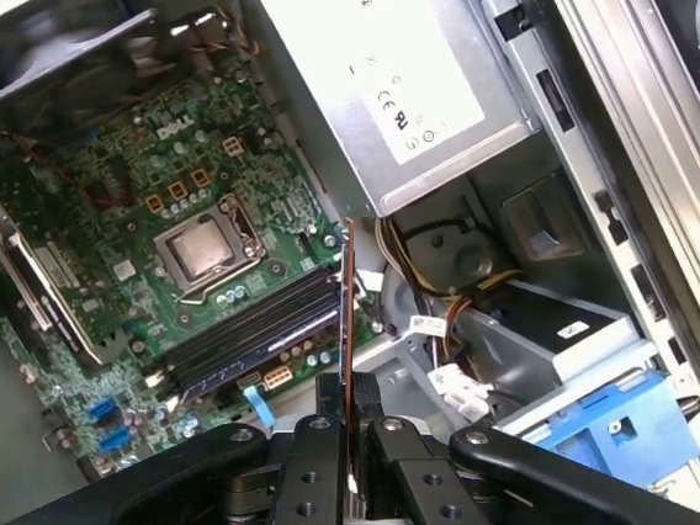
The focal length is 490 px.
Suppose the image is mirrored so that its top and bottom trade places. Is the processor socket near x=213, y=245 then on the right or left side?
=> left
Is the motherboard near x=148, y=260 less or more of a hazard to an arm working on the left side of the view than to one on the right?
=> more
